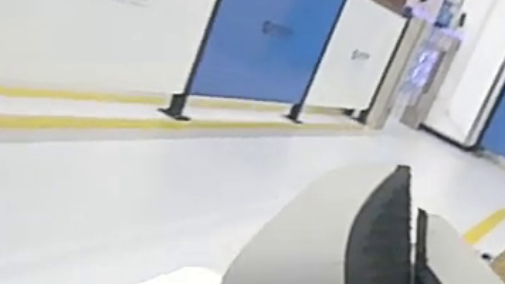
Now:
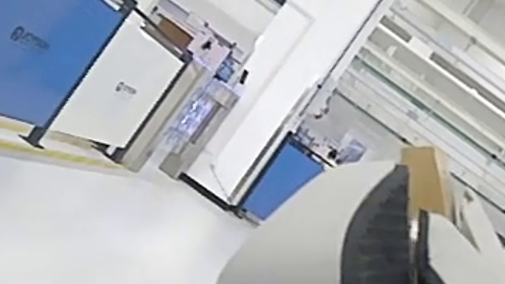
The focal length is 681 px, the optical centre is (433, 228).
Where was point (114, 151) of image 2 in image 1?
[359, 114]
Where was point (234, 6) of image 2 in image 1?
out of view
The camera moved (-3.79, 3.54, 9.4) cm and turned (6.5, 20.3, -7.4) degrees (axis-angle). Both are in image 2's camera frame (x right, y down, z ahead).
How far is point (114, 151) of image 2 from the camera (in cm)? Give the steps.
In image 1: (359, 114)
Lens distortion: small
Corrected for the turn = (359, 114) rotated by (-6.5, -20.3, 7.4) degrees = (109, 159)
Disparity in y = 159 - 151 = 8 px, too small to triangulate
Estimated depth ~ 517.4 cm
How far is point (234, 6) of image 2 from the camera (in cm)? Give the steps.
In image 1: out of view, so can't triangulate
Estimated depth ~ 657.1 cm
